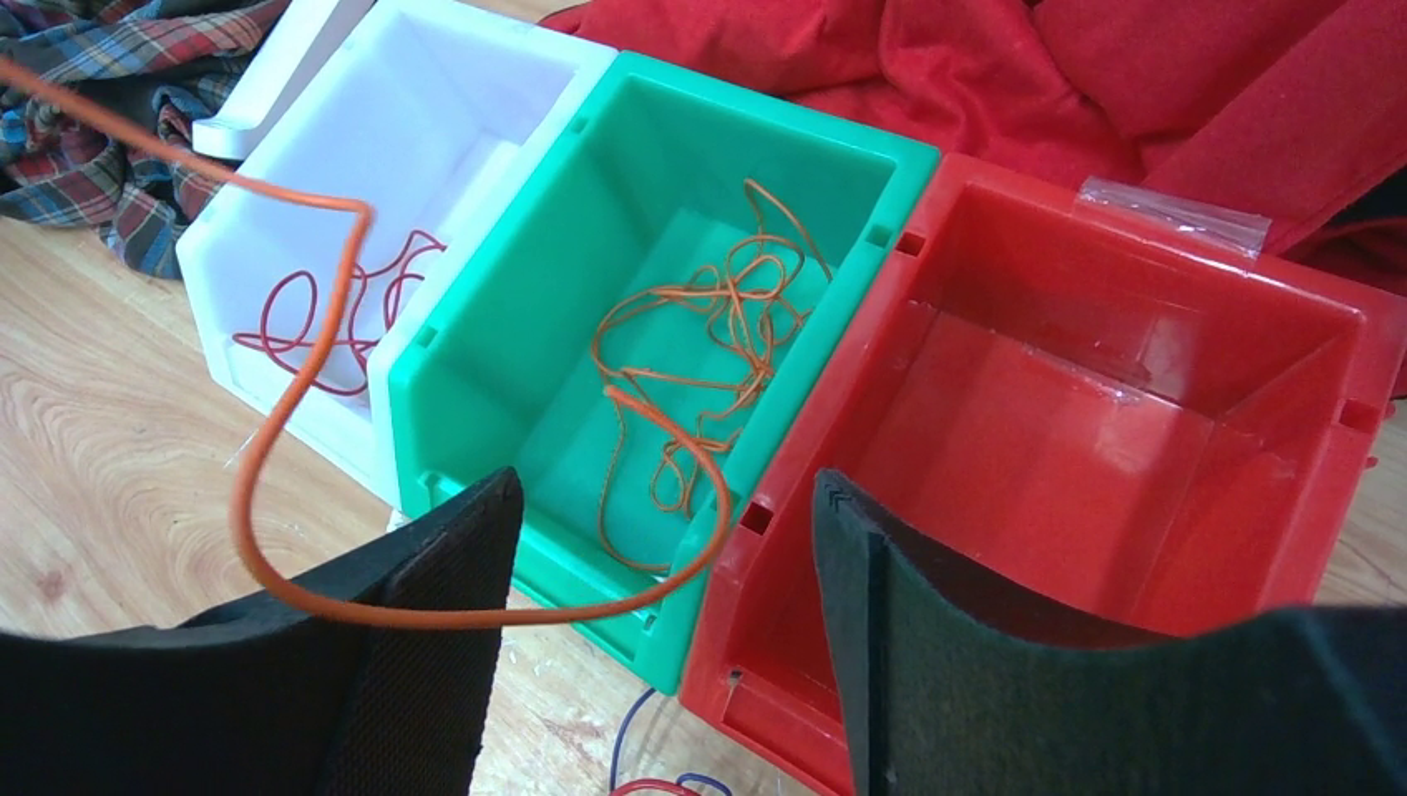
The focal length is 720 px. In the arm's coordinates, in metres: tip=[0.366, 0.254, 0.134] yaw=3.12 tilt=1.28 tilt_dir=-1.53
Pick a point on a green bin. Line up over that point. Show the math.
Green bin: pixel (664, 183)
Where the gripper would land: (706, 529)
Error right in the picture ≈ -0.025 m
Error up in the picture ≈ 0.154 m
Picture right, in the arm's axes = (cos(yaw), sin(yaw)) = (cos(3.12), sin(3.12)) = (-1.000, 0.022)
Picture up, in the arm's axes = (-sin(yaw), cos(yaw)) = (-0.022, -1.000)
Move = error right × picture right + error up × picture up = -0.025 × (-1.000, 0.022) + 0.154 × (-0.022, -1.000) = (0.022, -0.155) m
Target = tip + move = (0.366, 0.254) + (0.022, -0.155) = (0.388, 0.099) m
Length of the move = √(0.022² + (-0.155)²) = 0.157 m
Already lined up (within 0.02 m)? 0.157 ≥ 0.02, so no
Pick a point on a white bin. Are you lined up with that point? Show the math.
White bin: pixel (448, 100)
Where the gripper would land: (706, 529)
Error right in the picture ≈ -0.129 m
Error up in the picture ≈ 0.216 m
Picture right, in the arm's axes = (cos(yaw), sin(yaw)) = (cos(3.12), sin(3.12)) = (-1.000, 0.022)
Picture up, in the arm's axes = (-sin(yaw), cos(yaw)) = (-0.022, -1.000)
Move = error right × picture right + error up × picture up = -0.129 × (-1.000, 0.022) + 0.216 × (-0.022, -1.000) = (0.124, -0.219) m
Target = tip + move = (0.366, 0.254) + (0.124, -0.219) = (0.490, 0.035) m
Length of the move = √(0.124² + (-0.219)²) = 0.252 m
Lined up (within 0.02 m)? 0.252 ≥ 0.02, so no
